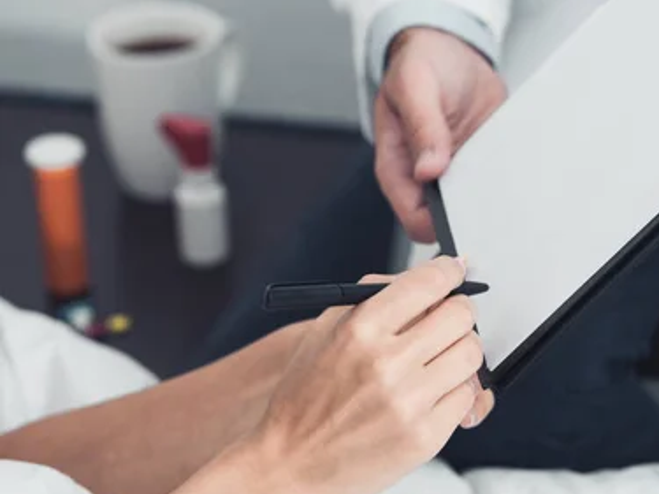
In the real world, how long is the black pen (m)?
0.13 m

